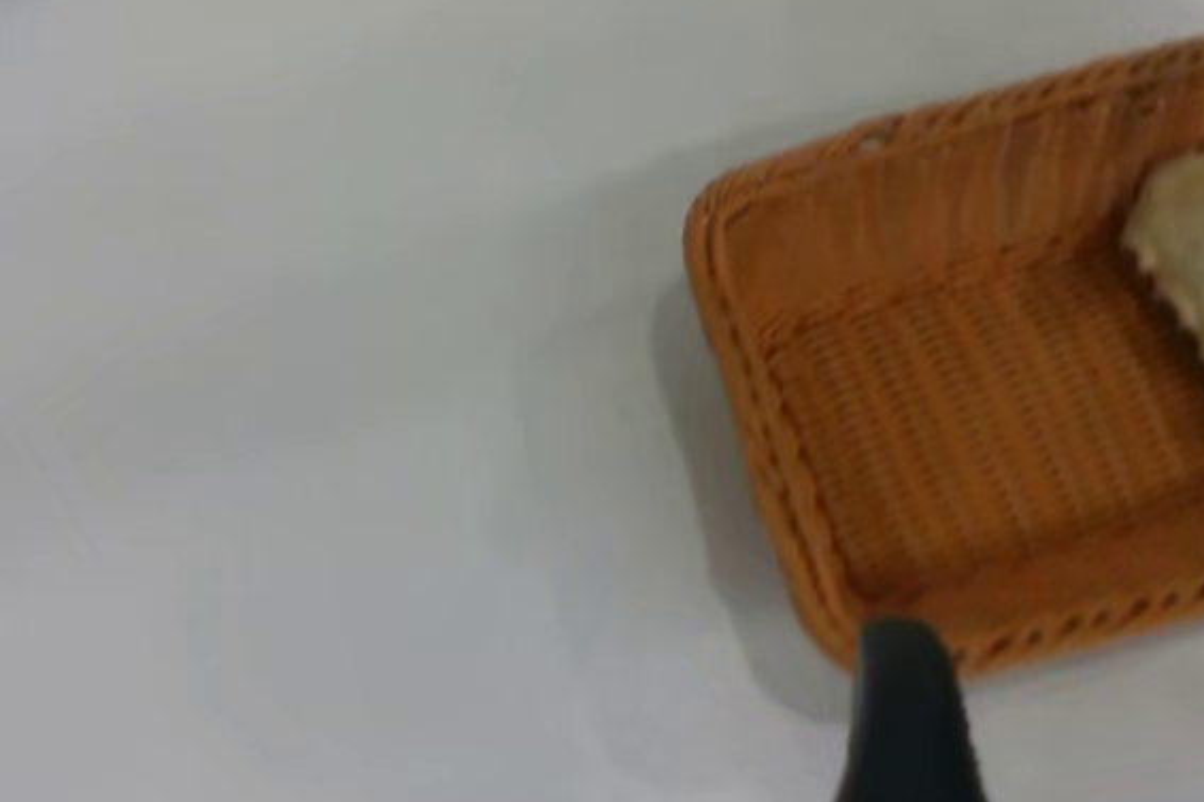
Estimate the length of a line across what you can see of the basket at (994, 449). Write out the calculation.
True size: about 20.8 cm
Edges: (1006, 88), (1148, 629)
Apparent size = sqrt((1148 - 1006)^2 + (629 - 88)^2) = 559 px
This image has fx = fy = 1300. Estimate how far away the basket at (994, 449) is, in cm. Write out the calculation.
Depth = focal length * true size / apparent size = 1300 * 20.8 / 559 = 48.4 cm
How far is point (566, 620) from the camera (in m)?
0.504
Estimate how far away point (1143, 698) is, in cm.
50.8
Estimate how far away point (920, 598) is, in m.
0.491
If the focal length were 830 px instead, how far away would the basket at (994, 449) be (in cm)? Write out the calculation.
Depth = focal length * true size / apparent size = 830 * 20.8 / 559 = 30.9 cm
